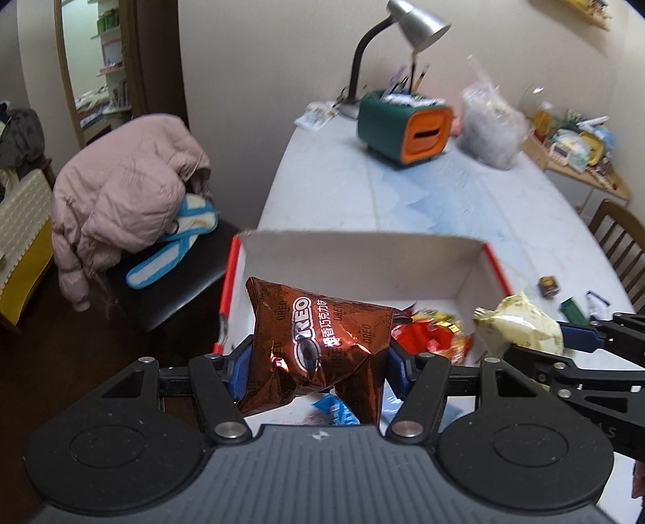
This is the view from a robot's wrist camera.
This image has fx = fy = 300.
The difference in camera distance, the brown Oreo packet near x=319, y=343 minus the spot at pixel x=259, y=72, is -0.765 m.
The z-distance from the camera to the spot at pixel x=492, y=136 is 0.632 m.
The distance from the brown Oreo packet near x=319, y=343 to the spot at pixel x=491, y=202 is 0.602 m.
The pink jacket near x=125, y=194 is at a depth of 0.660 m.
